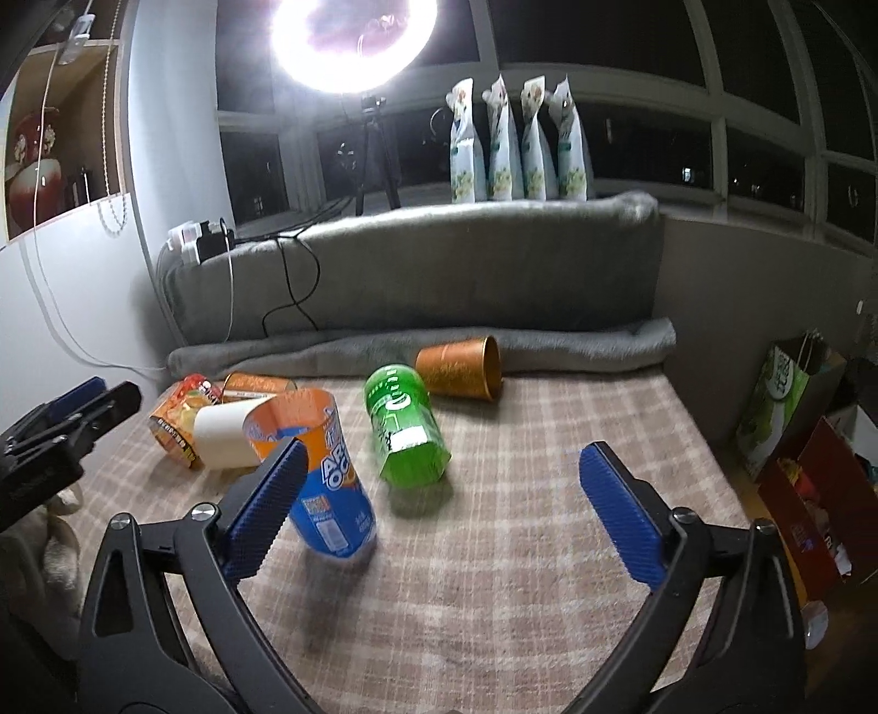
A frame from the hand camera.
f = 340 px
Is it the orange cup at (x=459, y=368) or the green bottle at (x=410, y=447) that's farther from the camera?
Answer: orange cup
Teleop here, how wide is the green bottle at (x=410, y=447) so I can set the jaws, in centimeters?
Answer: 5.4
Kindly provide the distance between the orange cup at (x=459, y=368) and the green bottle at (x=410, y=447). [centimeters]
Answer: 11.7
